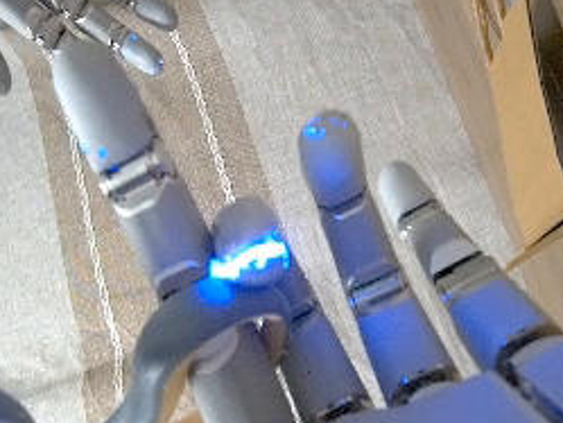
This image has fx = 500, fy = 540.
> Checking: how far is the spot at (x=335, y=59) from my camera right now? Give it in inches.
27.5 inches.
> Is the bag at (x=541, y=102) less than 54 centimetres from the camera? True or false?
True.
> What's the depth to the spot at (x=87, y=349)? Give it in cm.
66.7 centimetres.
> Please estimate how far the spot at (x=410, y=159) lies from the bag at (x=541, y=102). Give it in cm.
33.7 centimetres.
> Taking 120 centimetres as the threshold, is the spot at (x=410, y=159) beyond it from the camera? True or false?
False.
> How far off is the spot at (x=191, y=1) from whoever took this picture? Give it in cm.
80.8 centimetres.
